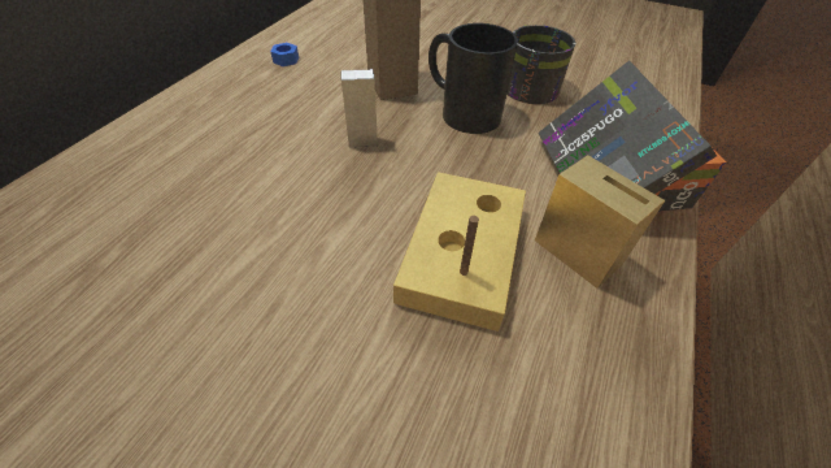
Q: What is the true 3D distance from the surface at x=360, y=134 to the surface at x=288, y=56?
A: 21.0 centimeters
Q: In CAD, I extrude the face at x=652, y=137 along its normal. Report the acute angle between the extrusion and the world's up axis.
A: 48 deg
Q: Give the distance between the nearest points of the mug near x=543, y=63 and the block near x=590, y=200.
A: 19.9 centimeters
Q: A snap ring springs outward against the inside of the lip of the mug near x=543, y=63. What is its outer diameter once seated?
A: 7.1 centimeters
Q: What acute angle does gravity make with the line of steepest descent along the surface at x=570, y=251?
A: 0 deg
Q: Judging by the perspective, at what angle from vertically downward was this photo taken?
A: 41 deg
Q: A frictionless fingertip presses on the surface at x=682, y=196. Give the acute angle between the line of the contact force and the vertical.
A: 90 deg
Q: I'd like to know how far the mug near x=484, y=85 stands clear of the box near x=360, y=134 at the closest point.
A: 8.5 centimeters
